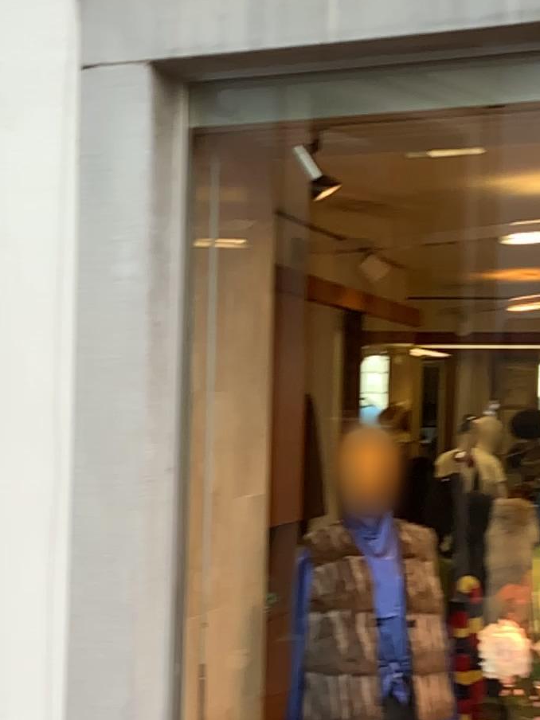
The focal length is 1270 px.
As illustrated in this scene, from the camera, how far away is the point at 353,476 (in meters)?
3.56

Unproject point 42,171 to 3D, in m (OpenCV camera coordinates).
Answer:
(-0.56, -0.46, 3.18)

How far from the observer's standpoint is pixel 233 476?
349 centimetres

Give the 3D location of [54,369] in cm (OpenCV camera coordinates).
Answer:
(-53, 2, 314)

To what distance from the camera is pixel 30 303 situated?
318 centimetres

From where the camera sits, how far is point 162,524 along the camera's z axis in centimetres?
321

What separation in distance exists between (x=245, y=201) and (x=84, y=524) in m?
1.10

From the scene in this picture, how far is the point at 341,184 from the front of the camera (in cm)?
455

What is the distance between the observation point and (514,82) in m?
2.91

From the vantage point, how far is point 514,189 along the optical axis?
4.55m

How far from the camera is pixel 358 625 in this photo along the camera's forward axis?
3431mm

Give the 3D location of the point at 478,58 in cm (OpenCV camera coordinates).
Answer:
(47, -67, 286)

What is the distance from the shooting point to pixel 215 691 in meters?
3.39
